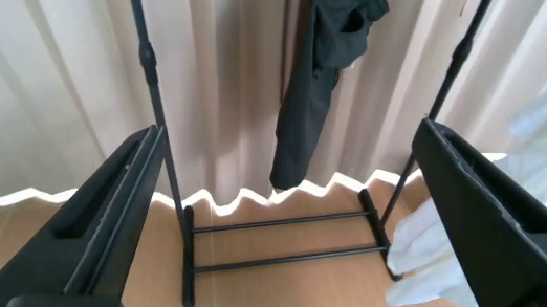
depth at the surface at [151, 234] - 1.38 m
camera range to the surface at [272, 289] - 1.24 m
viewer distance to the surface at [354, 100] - 1.27 m
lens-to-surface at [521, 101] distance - 1.34 m
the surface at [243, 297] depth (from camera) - 1.21 m
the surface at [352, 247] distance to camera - 1.37 m
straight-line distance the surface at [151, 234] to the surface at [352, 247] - 0.80 m
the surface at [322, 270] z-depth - 1.30 m
